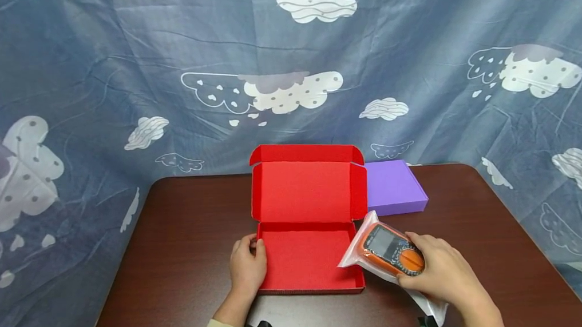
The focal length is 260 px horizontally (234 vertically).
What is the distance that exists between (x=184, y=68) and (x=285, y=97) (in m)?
0.20

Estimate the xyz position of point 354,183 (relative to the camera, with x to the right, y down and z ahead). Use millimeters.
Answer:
(154, 54, 631)

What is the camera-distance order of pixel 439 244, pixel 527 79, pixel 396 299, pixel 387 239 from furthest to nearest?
pixel 527 79, pixel 396 299, pixel 387 239, pixel 439 244

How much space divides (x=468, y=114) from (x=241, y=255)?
0.71 meters

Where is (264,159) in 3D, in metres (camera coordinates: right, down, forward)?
(-0.064, -0.011, 0.658)

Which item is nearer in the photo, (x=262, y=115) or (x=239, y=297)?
(x=239, y=297)

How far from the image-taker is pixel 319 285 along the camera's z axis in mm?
563

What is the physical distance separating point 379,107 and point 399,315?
21.49 inches

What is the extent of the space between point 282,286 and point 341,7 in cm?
60.0

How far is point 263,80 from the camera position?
1.688 ft

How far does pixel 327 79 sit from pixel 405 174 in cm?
38.0

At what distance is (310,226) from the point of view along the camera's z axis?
658 mm

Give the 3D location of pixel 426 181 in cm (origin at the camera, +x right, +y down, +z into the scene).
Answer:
(43.9, 6.4, 84.0)

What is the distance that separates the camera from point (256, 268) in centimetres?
52.2

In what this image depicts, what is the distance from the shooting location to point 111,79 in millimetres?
519

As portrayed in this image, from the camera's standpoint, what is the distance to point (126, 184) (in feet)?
2.13

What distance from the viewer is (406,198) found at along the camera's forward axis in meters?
0.67

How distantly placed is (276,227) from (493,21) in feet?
2.24

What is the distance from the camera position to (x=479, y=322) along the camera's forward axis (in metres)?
0.34

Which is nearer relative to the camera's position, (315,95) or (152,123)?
(315,95)

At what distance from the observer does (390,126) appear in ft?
2.38

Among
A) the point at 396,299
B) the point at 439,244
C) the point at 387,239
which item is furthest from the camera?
the point at 396,299

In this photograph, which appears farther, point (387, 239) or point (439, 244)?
point (387, 239)
